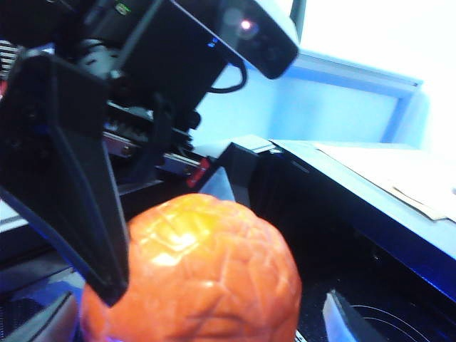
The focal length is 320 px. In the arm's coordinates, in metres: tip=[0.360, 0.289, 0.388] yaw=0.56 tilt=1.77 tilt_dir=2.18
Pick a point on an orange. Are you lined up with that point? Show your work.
Orange: pixel (192, 271)
Where the gripper would land if lowered straight down: (201, 296)
Gap right in the picture ≈ -0.005 m
Gap up in the picture ≈ -0.003 m
Picture right, in the arm's axes = (cos(yaw), sin(yaw)) = (cos(0.56), sin(0.56)) = (0.847, 0.531)
Picture up, in the arm's axes = (-sin(yaw), cos(yaw)) = (-0.531, 0.847)
Move = gap right × picture right + gap up × picture up = -0.005 × (0.847, 0.531) + (-0.003) × (-0.531, 0.847) = (-0.003, -0.005) m
New position = tip + move = (0.360, 0.289) + (-0.003, -0.005) = (0.357, 0.284) m
Length of the move = √((-0.003)² + (-0.005)²) = 0.006 m
Lined up (within 0.02 m)? 0.006 < 0.02, so yes
